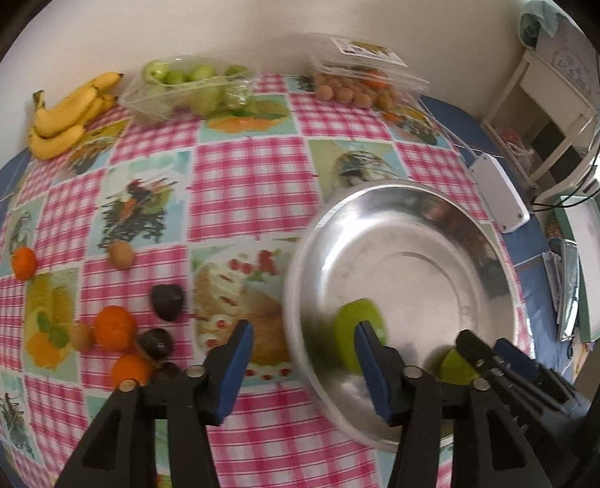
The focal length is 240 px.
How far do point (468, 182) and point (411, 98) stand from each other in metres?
0.153

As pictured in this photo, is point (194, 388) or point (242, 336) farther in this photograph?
point (242, 336)

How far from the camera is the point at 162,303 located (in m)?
0.145

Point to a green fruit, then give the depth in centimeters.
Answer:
(348, 326), 14.8 centimeters

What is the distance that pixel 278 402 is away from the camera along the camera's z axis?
0.471 ft

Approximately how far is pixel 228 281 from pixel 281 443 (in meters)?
0.130

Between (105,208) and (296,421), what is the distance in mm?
269

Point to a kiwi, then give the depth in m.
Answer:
(120, 254), 0.155 m

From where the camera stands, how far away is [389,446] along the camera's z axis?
107mm

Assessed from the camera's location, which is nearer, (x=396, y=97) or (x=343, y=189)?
(x=343, y=189)

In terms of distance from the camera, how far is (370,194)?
0.647ft

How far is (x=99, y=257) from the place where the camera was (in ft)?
0.561

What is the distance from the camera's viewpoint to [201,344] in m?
0.156

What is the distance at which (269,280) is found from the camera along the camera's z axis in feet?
0.603

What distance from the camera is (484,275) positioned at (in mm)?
198

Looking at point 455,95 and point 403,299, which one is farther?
point 455,95

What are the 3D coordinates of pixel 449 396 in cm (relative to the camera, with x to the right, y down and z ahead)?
(5.2, 5.2, 5.9)

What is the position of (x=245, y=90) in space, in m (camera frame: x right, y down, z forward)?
(-0.065, -0.185, 0.243)

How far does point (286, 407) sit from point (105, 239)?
221mm
